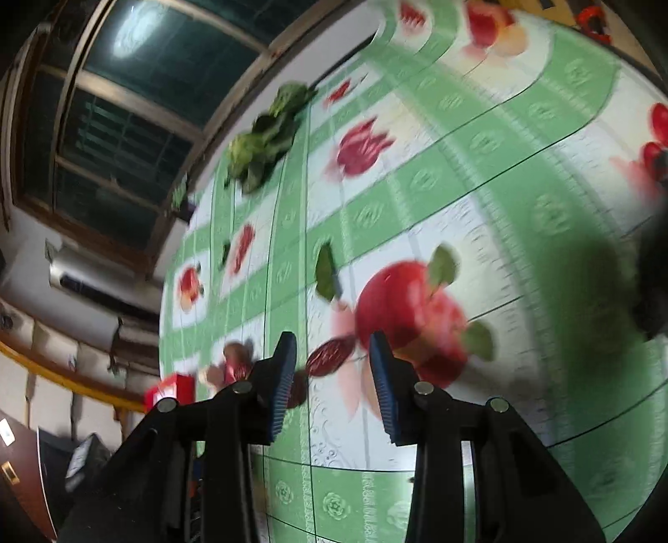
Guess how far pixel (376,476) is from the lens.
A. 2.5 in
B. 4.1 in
B
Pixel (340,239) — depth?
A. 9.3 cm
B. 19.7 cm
B
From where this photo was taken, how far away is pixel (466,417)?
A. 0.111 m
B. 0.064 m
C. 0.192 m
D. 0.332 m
B
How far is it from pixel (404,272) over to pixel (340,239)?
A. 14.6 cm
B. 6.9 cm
B
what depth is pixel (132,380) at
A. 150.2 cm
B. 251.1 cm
A
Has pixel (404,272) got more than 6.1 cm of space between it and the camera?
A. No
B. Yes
B
